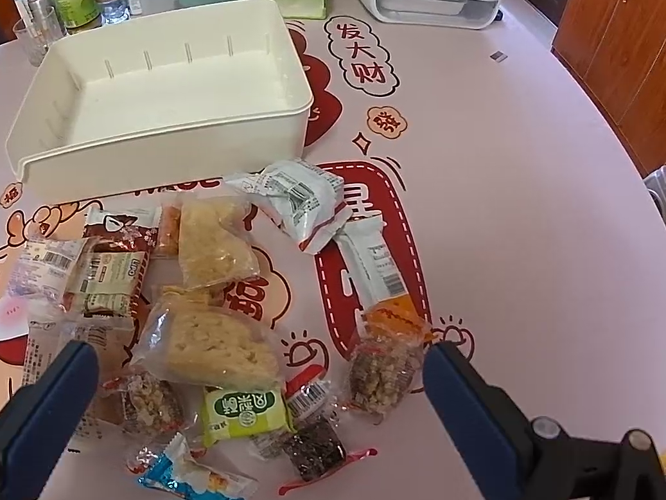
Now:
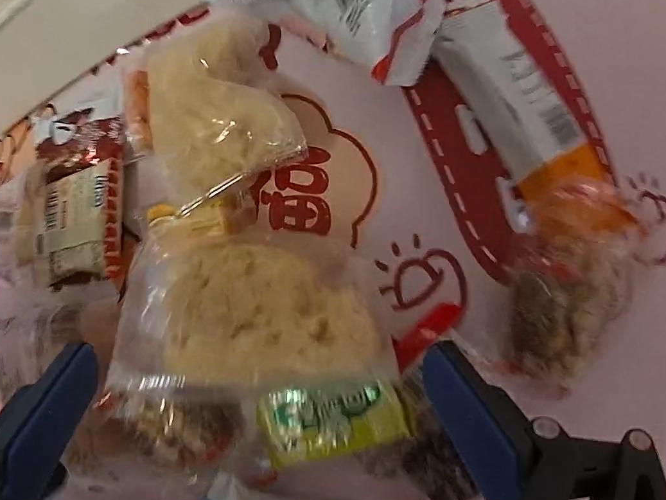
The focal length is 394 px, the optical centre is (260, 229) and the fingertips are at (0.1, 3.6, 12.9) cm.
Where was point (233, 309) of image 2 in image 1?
[209, 338]
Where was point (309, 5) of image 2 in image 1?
[277, 203]
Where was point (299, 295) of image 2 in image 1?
[242, 340]
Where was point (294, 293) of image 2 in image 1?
[239, 338]
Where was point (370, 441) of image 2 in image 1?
[266, 429]
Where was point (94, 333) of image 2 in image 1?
[112, 345]
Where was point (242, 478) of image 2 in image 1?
[188, 442]
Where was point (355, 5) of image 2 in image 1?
[299, 211]
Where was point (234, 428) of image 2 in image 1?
[184, 418]
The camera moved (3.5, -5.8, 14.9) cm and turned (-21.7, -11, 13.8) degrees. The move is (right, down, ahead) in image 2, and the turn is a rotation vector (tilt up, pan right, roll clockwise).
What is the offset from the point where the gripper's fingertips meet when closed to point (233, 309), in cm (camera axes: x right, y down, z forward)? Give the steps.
In image 1: (209, 338)
Lens distortion: small
Corrected for the turn = (209, 338) rotated by (21.7, 11, -13.8) degrees = (294, 186)
Parallax in y = 186 - 309 = -123 px
Pixels from centre = 186 - 229 = -43 px
Depth = (focal length · move down - pixels from centre · move ahead) / parallax = (394 · (-5.8) - (-43) · 14.9) / (-123) = (-2285.2 - (-640.7)) / (-123) = -1644.5 / (-123) = 13.4 cm
Right of the camera = (x - centre x) · depth / focal length = (233 - 260) · 13.4 / 394 = -0.9 cm
Down from the camera = (y - centre y) · depth / focal length = (309 - 229) · 13.4 / 394 = 2.7 cm
From the fingertips = (right, down, depth) - fingertips = (-0.9, 2.7, 13.4) - (0.1, 3.6, 12.9) = (-1.0, -0.9, 0.5) cm
Between the fingers? maybe
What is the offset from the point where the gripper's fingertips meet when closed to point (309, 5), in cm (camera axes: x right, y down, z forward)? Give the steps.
In image 1: (277, 203)
Lens distortion: too large to triangulate
Depth by eye ≈ 15.2 cm
Right of the camera ≈ 2.1 cm
Down from the camera ≈ -9.9 cm
From the fingertips = (right, down, depth) - fingertips = (2.1, -9.9, 15.2) - (0.1, 3.6, 12.9) = (2.0, -13.5, 2.3) cm
Between the fingers? no
